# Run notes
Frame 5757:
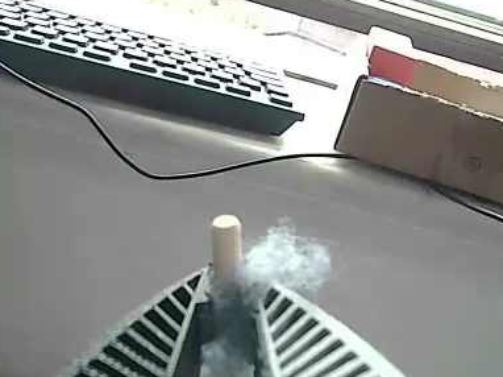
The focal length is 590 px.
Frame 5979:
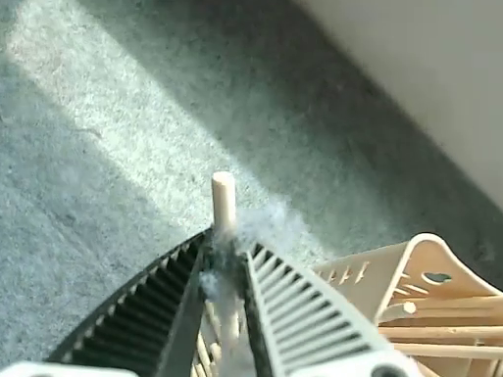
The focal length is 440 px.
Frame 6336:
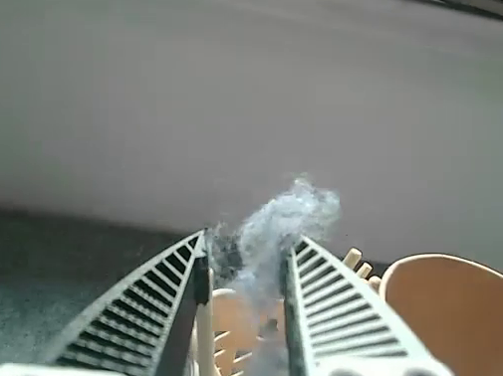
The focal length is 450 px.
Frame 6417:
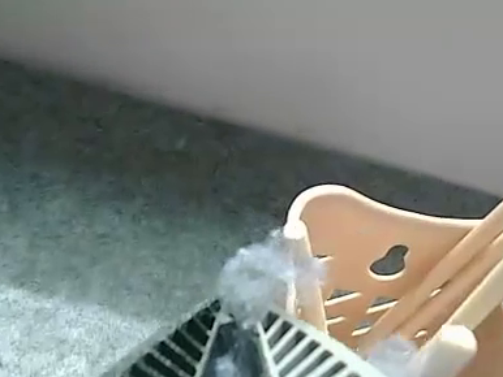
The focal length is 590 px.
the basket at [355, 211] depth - 0.17m
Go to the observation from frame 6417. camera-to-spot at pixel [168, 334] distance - 0.11m
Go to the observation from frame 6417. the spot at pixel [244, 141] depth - 0.42m
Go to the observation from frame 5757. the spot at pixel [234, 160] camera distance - 0.36m
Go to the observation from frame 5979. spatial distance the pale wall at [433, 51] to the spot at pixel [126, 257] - 0.31m
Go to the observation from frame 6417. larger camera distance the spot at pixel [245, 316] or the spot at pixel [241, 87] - The spot at pixel [241, 87]
